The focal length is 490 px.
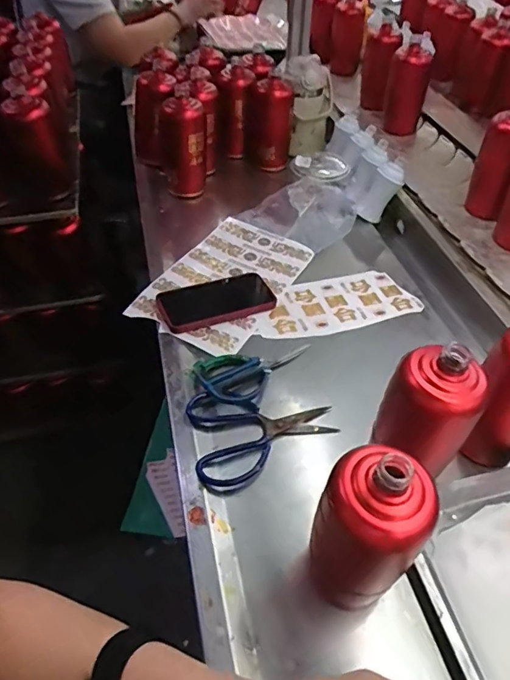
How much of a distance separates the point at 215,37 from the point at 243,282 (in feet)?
3.738

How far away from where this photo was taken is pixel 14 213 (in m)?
0.915

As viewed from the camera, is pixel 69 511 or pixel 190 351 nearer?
pixel 190 351

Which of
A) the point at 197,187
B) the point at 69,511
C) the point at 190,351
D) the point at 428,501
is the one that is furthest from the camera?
the point at 69,511

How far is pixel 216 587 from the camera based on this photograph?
0.455m

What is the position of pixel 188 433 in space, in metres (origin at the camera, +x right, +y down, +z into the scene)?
(-0.077, 0.110, 0.567)

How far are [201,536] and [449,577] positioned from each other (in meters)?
0.241

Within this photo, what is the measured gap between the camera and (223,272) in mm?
785

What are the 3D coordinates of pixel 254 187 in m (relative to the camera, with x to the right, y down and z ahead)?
(-0.002, -0.335, 1.065)

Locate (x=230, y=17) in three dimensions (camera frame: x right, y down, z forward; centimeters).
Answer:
(-8.2, -107.3, 161.7)

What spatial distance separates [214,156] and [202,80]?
141mm

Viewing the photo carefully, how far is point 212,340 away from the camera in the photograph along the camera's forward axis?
677 millimetres

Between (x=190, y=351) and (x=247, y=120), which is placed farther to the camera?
(x=247, y=120)

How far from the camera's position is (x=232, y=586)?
17.97 inches

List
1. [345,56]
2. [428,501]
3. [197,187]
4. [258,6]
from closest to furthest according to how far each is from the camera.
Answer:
[428,501] < [197,187] < [345,56] < [258,6]

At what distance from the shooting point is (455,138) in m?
1.081

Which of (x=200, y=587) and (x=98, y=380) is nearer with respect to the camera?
(x=200, y=587)

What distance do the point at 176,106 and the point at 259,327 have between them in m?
0.447

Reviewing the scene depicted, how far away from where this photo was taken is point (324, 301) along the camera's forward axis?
0.751 meters

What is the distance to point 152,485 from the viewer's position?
791 millimetres

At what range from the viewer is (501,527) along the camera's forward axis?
0.492 metres

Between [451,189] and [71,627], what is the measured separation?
0.946m

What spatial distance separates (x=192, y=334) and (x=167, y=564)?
725 millimetres
